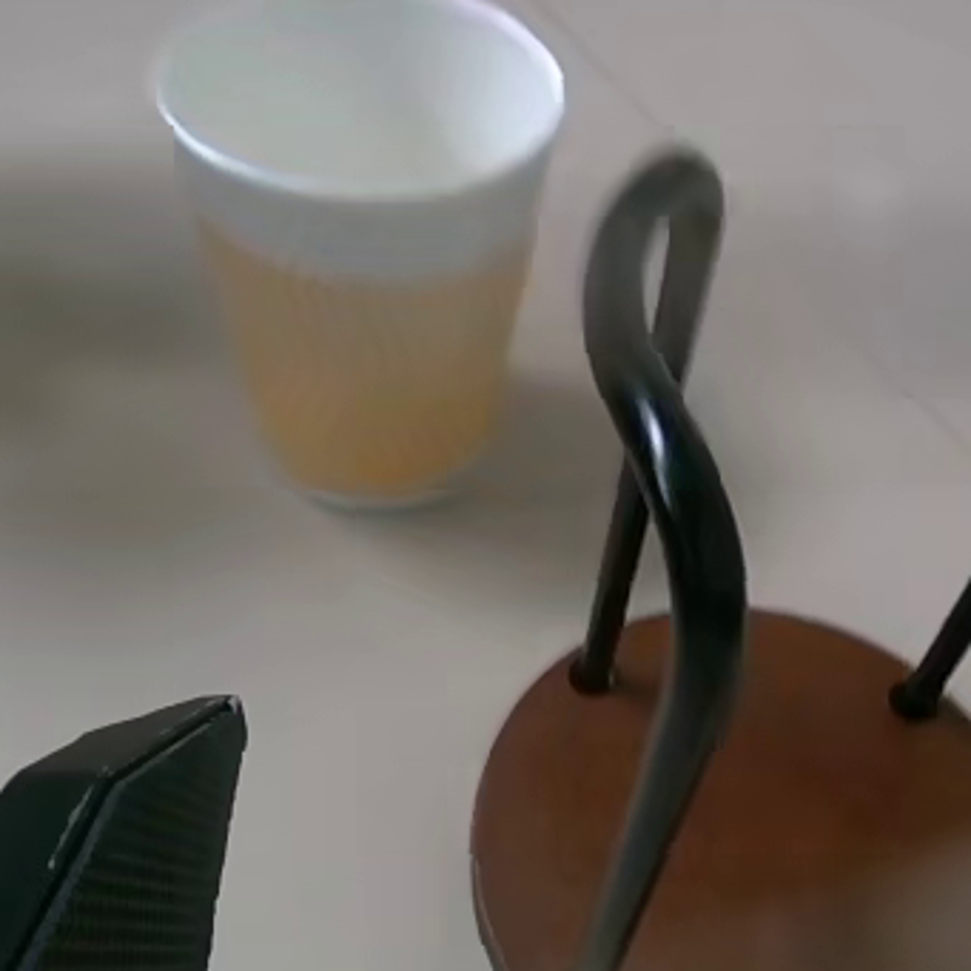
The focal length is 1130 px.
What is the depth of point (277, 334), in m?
0.224
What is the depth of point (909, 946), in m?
0.202
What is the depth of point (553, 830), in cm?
20.9
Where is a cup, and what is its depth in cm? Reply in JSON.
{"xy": [363, 121], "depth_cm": 23.4}
